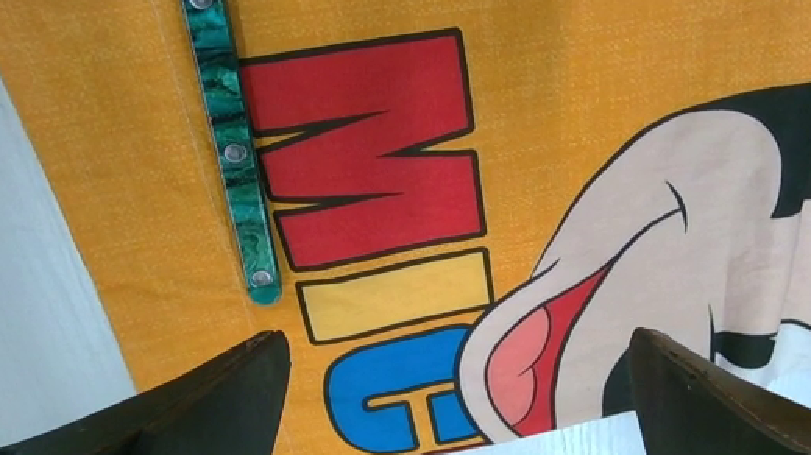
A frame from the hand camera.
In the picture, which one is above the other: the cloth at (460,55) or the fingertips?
The cloth at (460,55).
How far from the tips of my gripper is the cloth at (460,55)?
10.2 centimeters.
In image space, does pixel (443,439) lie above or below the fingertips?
Below.
